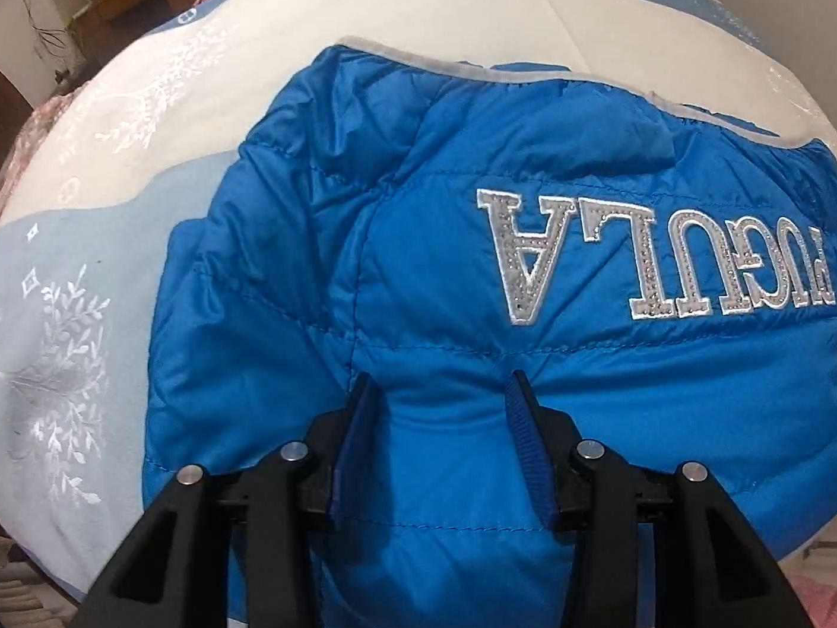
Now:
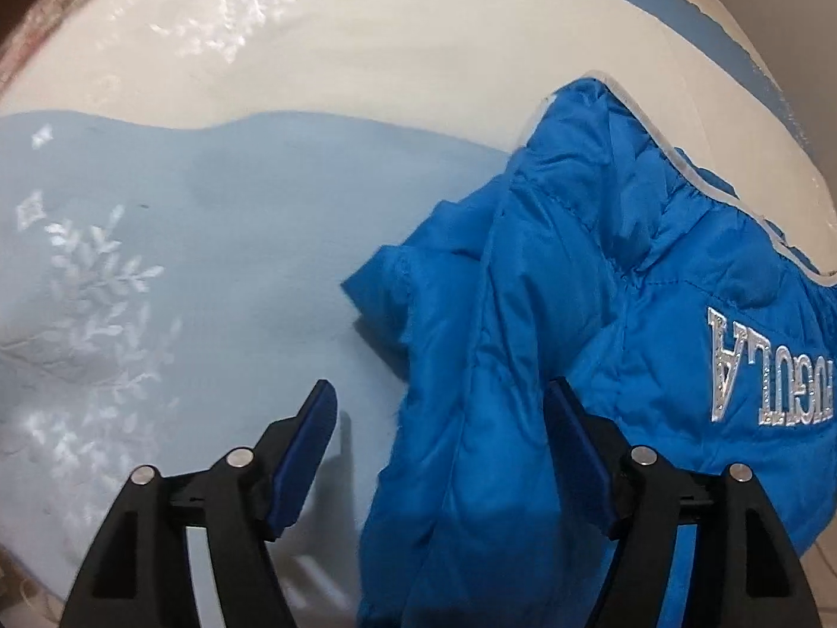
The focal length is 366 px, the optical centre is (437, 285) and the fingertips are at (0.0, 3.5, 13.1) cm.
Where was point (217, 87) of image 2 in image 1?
[140, 166]
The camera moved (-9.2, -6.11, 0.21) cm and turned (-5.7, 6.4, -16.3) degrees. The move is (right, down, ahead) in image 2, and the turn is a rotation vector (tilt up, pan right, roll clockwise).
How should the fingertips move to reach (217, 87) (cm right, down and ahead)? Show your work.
Same point in image 1: (140, 166)
Lens distortion: too large to triangulate
Depth ≈ 16.5 cm
Right of the camera ≈ -13.1 cm
Down from the camera ≈ -11.8 cm
From the fingertips = (right, down, depth) − fingertips = (-13.1, -11.8, 16.5) − (0.0, 3.5, 13.1) = (-13.1, -15.3, 3.4) cm
Is that point where the fingertips would close? no
